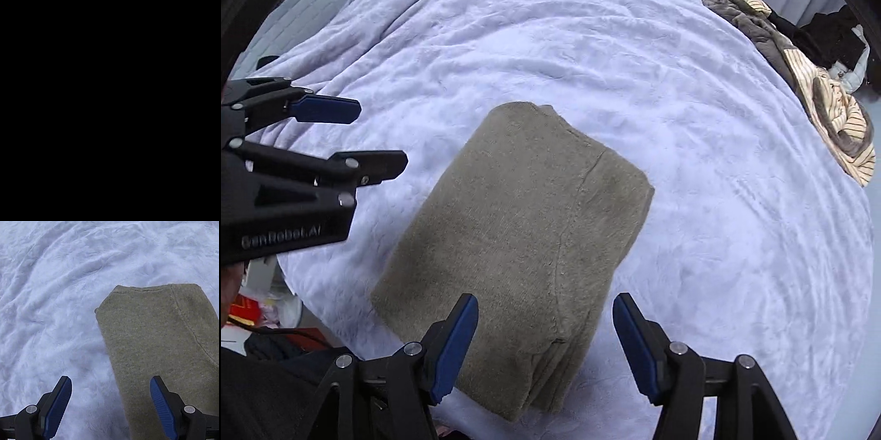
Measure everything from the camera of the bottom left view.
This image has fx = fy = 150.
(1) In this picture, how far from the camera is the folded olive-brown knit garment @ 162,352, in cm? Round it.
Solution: 22 centimetres.
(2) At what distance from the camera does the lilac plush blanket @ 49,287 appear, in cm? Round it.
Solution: 34 centimetres.
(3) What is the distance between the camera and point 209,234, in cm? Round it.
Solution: 29 centimetres.
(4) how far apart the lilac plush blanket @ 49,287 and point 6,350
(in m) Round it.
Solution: 0.19 metres.
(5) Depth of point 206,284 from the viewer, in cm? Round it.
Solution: 26 centimetres.
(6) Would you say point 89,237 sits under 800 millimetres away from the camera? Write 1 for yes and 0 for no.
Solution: 1
